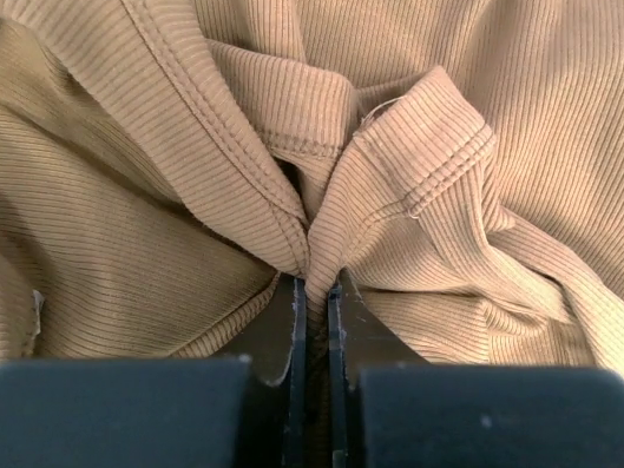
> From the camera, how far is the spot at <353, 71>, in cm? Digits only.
13.7
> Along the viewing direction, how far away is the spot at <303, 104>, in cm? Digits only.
12.2
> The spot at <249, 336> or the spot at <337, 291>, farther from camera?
spot at <337, 291>
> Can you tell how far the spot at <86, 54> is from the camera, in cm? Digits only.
10.3
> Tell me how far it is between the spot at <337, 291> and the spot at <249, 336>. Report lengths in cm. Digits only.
3.6
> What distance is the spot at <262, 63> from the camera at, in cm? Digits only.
12.1
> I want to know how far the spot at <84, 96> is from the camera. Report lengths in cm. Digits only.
12.9
